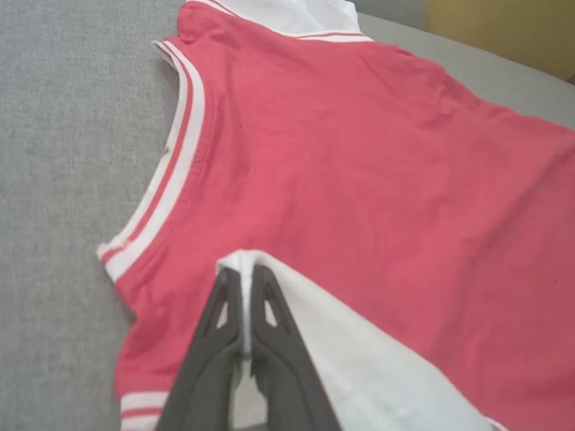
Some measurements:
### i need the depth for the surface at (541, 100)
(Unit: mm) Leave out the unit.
476

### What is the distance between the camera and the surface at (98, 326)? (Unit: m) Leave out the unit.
0.149

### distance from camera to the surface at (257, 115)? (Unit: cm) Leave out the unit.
24.0

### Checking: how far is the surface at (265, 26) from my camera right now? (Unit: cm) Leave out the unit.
30.4

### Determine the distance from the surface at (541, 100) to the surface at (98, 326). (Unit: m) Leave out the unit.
0.525

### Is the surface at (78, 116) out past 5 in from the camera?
yes

